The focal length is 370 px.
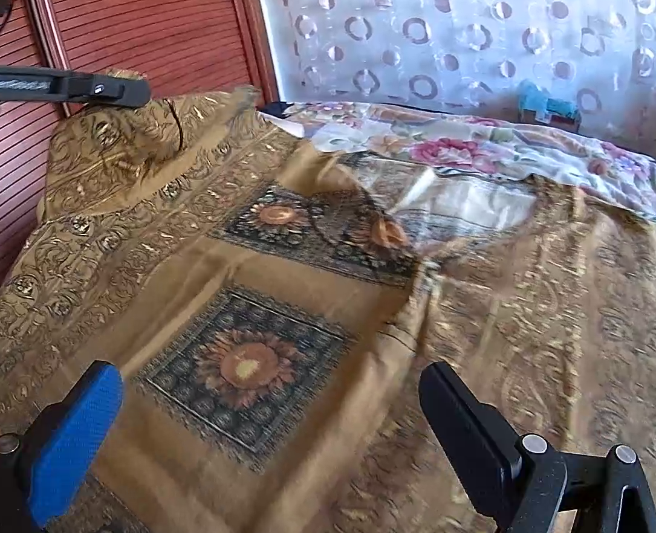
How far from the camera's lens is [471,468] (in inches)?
3.16

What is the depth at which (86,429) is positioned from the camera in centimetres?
7.8

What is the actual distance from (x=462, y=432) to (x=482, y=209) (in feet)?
0.796

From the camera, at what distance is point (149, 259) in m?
0.307

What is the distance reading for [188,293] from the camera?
0.276 meters

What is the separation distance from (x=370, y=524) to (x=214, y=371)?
0.131 metres

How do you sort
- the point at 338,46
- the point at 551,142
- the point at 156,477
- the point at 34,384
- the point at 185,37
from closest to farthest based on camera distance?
the point at 156,477 < the point at 34,384 < the point at 185,37 < the point at 551,142 < the point at 338,46

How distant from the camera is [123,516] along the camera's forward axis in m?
0.144

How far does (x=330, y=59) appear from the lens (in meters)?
1.913

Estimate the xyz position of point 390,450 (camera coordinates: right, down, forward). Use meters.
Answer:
(0.034, 0.090, 0.170)

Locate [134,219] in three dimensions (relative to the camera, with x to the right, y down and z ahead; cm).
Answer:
(-19.3, -4.8, 34.4)

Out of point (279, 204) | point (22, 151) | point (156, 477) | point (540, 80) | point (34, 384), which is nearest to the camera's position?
point (156, 477)

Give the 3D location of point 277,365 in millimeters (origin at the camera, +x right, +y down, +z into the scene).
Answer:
(-29, 59, 220)

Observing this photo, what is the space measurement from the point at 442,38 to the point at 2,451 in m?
2.073

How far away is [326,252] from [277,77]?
2165mm

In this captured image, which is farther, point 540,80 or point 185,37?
point 540,80

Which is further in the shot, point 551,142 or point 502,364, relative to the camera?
point 551,142

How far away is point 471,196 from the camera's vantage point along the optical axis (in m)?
0.311

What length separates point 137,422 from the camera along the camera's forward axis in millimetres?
191

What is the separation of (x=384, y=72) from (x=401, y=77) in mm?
99

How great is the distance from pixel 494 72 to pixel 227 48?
4.375 ft

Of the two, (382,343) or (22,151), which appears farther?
(22,151)

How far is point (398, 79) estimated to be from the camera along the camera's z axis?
6.050 ft
